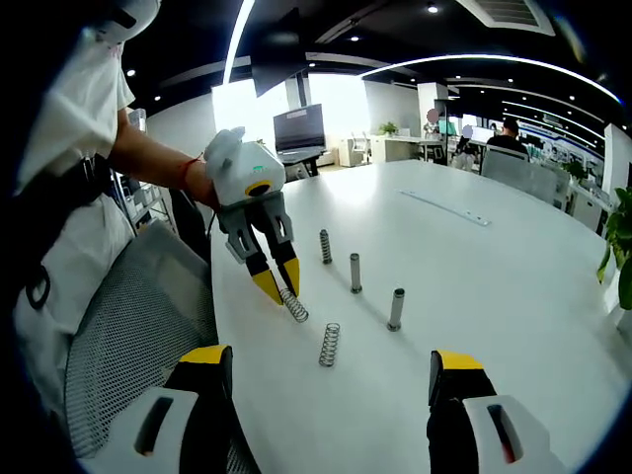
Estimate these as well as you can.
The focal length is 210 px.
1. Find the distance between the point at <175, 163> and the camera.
About 8.4 inches.
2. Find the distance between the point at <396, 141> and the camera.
About 135.1 inches.
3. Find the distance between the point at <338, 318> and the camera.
About 9.8 inches.
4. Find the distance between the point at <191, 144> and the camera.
About 116.0 inches.
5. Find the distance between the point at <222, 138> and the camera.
About 6.2 inches.
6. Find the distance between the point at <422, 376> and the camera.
About 6.6 inches.
